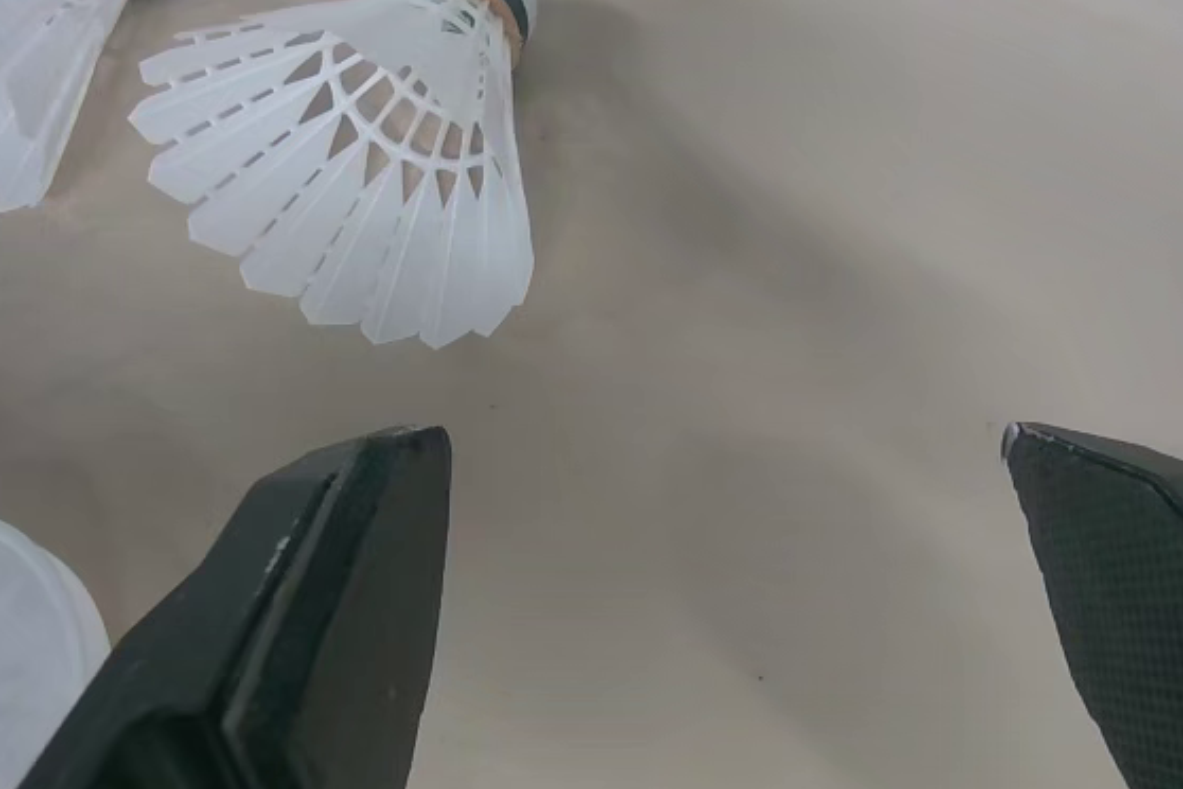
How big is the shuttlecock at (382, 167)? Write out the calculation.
Real span ≈ 6.3 cm
Opposite edges: (193, 238), (513, 119)
Span in the image = sqrt((513 - 193)^2 + (238 - 119)^2) = 341 px
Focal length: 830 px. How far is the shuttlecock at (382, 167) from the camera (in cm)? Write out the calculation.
Distance from the camera = focal length * real span / span in the image = 830 * 6.3 / 341 = 15.3 cm
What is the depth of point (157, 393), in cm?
14.0
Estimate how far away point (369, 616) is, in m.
0.07
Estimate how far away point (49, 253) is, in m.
0.15
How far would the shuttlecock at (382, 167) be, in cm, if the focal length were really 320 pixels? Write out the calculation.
Distance from the camera = focal length * real span / span in the image = 320 * 6.3 / 341 = 5.9 cm
